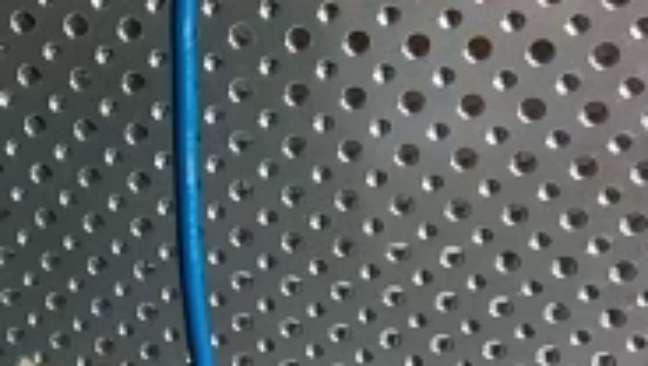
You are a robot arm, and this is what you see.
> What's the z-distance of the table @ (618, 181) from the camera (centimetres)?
38.1 cm.
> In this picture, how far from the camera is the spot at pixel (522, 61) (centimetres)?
36.6 cm.
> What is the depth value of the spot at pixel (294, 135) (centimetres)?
38.8 cm.
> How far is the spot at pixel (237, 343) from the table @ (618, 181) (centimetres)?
16.0 cm.
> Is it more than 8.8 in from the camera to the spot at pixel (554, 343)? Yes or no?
Yes.
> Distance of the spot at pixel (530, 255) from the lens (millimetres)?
398 mm.
